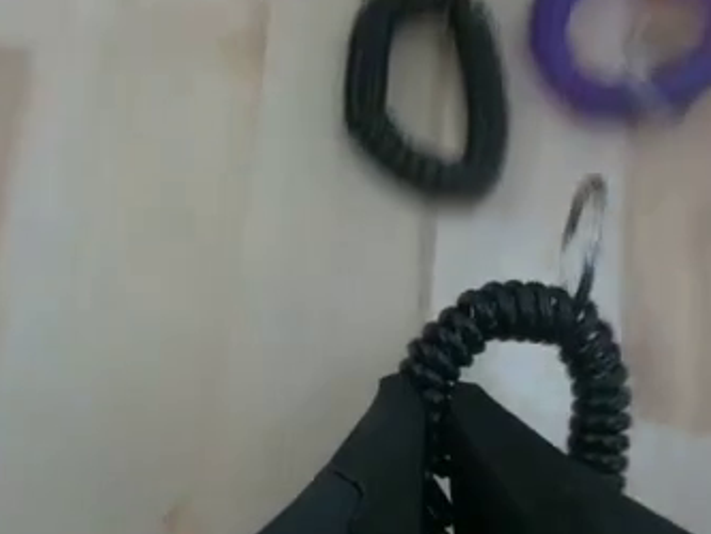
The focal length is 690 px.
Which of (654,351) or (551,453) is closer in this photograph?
(551,453)

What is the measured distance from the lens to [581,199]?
0.160 meters

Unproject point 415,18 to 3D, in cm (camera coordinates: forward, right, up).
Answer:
(16.8, 1.4, 6.0)

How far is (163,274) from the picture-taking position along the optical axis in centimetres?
15.2

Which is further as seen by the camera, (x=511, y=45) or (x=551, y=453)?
(x=511, y=45)

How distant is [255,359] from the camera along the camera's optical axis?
14.9cm

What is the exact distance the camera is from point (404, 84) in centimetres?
16.6

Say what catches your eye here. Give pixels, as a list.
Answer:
- black keychain (526,357)

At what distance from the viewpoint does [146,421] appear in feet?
0.473

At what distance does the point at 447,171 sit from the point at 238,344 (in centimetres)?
6.0

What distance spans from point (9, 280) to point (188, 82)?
0.196ft

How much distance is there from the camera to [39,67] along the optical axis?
0.162 meters

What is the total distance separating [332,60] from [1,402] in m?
0.105

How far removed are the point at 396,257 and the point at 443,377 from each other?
0.057m

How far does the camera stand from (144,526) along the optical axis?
13.9cm

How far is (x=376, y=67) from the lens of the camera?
0.530 feet

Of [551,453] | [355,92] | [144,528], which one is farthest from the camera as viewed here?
[355,92]

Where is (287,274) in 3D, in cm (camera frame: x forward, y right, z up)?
(15.3, -1.5, -0.2)
